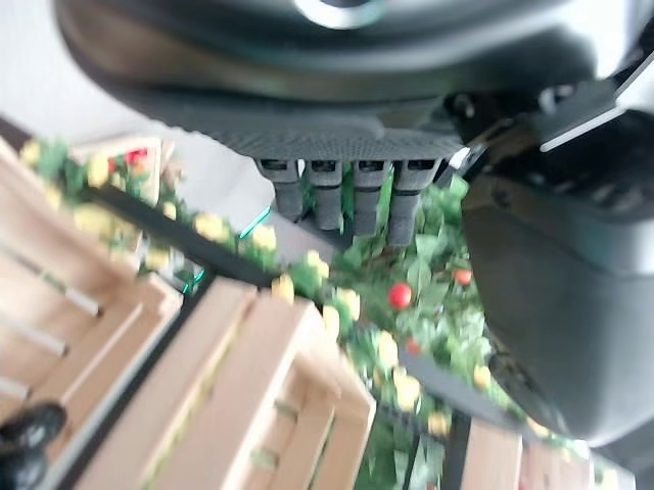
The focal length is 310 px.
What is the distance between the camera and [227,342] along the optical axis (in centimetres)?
28.9

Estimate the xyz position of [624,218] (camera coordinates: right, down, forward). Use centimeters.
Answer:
(4.5, -0.5, 5.1)

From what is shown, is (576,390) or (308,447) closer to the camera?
(576,390)

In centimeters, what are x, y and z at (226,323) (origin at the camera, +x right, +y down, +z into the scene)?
(-11.5, 6.8, 30.1)

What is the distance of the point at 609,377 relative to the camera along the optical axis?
0.223 feet

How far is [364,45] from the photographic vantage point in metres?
0.04

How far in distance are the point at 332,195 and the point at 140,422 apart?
263 millimetres

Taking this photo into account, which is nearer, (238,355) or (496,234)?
(496,234)

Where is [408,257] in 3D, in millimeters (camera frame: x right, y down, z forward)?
(260, 17, 1282)

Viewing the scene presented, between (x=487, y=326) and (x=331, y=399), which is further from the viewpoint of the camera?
(x=331, y=399)

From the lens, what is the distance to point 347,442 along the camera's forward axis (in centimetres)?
56.1

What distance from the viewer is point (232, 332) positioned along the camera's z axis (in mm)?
294

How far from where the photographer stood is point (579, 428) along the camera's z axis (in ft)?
0.26

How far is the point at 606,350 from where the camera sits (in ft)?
0.21

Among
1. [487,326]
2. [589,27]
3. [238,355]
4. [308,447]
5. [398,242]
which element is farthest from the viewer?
[308,447]

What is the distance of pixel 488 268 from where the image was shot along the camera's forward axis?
3.05 inches

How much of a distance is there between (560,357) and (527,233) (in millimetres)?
32

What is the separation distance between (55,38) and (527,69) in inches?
42.34

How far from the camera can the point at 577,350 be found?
6.8cm

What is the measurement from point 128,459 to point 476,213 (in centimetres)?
31.6

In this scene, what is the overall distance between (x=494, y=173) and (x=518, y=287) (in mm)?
27

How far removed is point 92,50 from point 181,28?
0.02 meters

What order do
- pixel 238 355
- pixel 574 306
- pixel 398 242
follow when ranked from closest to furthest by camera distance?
pixel 574 306, pixel 398 242, pixel 238 355
